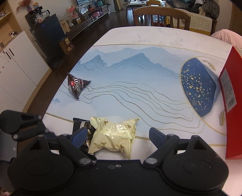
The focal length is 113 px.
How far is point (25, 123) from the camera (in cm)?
13.3
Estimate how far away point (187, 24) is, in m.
0.56
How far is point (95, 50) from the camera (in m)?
0.35
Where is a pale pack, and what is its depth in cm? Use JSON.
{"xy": [113, 135], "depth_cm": 14.7}
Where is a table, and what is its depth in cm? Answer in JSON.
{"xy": [136, 36], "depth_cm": 36.6}
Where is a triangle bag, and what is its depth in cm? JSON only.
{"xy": [77, 86], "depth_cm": 23.7}
